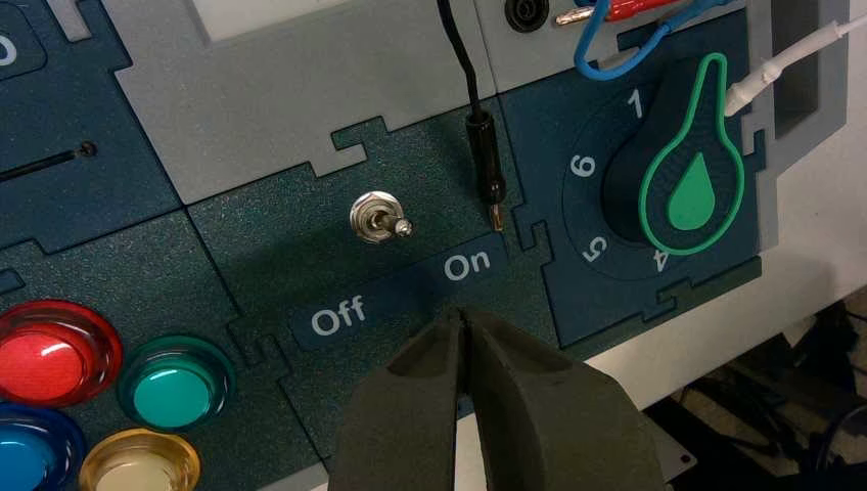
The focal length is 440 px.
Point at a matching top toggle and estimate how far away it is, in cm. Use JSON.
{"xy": [379, 218], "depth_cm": 14.0}
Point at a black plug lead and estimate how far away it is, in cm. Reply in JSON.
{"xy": [489, 174], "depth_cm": 13.0}
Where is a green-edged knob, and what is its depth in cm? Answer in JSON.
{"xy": [687, 164], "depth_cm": 14.4}
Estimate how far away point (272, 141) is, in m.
0.127
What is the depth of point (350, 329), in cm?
14.9
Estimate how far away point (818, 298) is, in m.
0.344
